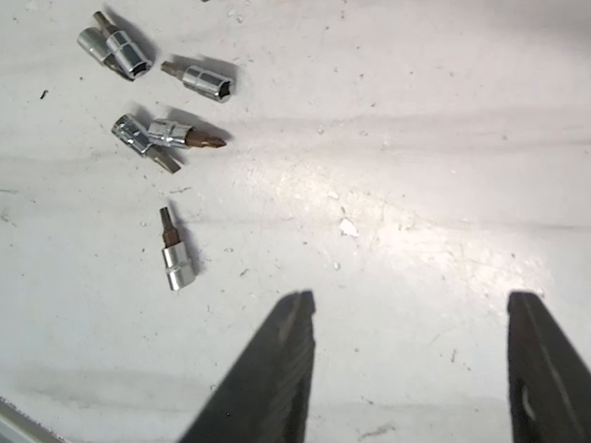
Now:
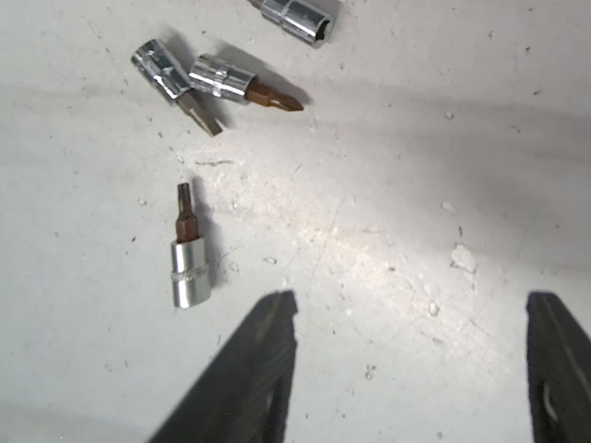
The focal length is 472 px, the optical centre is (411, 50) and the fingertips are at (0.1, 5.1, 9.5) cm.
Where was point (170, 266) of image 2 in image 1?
[163, 263]
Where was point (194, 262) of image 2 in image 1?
[178, 258]
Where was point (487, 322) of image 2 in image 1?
[372, 269]
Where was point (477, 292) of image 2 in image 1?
[361, 249]
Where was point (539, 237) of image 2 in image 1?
[393, 205]
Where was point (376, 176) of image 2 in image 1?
[282, 181]
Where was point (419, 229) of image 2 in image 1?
[316, 213]
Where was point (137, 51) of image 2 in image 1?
[114, 125]
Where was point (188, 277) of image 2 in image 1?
[176, 269]
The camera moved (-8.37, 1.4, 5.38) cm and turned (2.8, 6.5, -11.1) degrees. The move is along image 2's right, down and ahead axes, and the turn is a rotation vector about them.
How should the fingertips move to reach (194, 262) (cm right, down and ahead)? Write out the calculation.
Match in image 1: (178, 258)
Lens distortion: small
With the camera's turn undone = (178, 258) rotated by (-2.8, -6.5, 11.1) degrees = (59, 243)
Parallax in x = 59 - 194 = -135 px
Pixels from centre = 59 - 411 = -352 px
Depth = (focal length * move right - pixels from centre * move ahead) / parallax = (472 * (-8.37) - (-352) * 5.38) / (-135) = (-3950.64 - (-1893.76)) / (-135) = -2056.88 / (-135) = 15.2 cm
Right of the camera: about -7.0 cm
Down from the camera: about 6.4 cm
Offset = (right, down, depth) - fingertips = (-7.0, 6.4, 15.2) - (0.1, 5.1, 9.5) = (-7.1, 1.3, 5.7) cm
Would the fingertips close on that exact spot? no
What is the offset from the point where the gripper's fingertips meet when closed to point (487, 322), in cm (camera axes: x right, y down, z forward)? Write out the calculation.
Match in image 1: (372, 269)
Lens distortion: small
With the camera's turn undone = (372, 269) rotated by (-2.8, -6.5, 11.1) degrees = (270, 285)
Parallax in x = 270 - 487 = -217 px
Pixels from centre = 270 - 411 = -141 px
Depth = (focal length * move right - pixels from centre * move ahead) / parallax = (472 * (-8.37) - (-141) * 5.38) / (-217) = (-3950.64 - (-758.58)) / (-217) = -3192.06 / (-217) = 14.7 cm
Right of the camera: about 2.4 cm
Down from the camera: about 7.9 cm
Offset = (right, down, depth) - fingertips = (2.4, 7.9, 14.7) - (0.1, 5.1, 9.5) = (2.3, 2.8, 5.2) cm
Would the fingertips close on that exact spot? no
